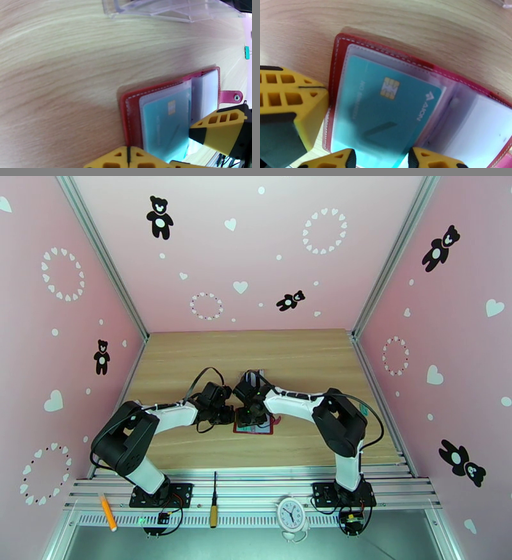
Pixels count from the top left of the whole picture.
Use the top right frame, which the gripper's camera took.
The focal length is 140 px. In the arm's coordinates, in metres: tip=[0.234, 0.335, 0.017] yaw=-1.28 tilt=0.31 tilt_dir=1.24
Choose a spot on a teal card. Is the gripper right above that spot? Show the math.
Teal card: at (385, 112)
Going straight down, the gripper lands at: (384, 151)
Offset right in the image ≈ 0.002 m
Offset up in the image ≈ 0.033 m
Image right, in the arm's axes = (cos(yaw), sin(yaw)) = (cos(-1.28), sin(-1.28)) = (0.287, -0.958)
Image up, in the arm's axes = (-sin(yaw), cos(yaw)) = (0.958, 0.287)
Move = offset right × image right + offset up × image up = 0.002 × (0.287, -0.958) + 0.033 × (0.958, 0.287) = (0.032, 0.008) m
New position = tip + move = (0.234, 0.335) + (0.032, 0.008) = (0.266, 0.343) m
Distance to move = √(0.032² + 0.008²) = 0.033 m
Lined up (within 0.02 m)? 0.033 ≥ 0.02, so no
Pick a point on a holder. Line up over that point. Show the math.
Holder: at (337, 54)
Going straight down, the gripper lands at: (384, 151)
Offset right in the image ≈ -0.028 m
Offset up in the image ≈ 0.066 m
Image right, in the arm's axes = (cos(yaw), sin(yaw)) = (cos(-1.28), sin(-1.28)) = (0.287, -0.958)
Image up, in the arm's axes = (-sin(yaw), cos(yaw)) = (0.958, 0.287)
Move = offset right × image right + offset up × image up = -0.028 × (0.287, -0.958) + 0.066 × (0.958, 0.287) = (0.055, 0.046) m
New position = tip + move = (0.234, 0.335) + (0.055, 0.046) = (0.289, 0.381) m
Distance to move = √(0.055² + 0.046²) = 0.072 m
Lined up before moving (within 0.02 m)? 0.072 ≥ 0.02, so no
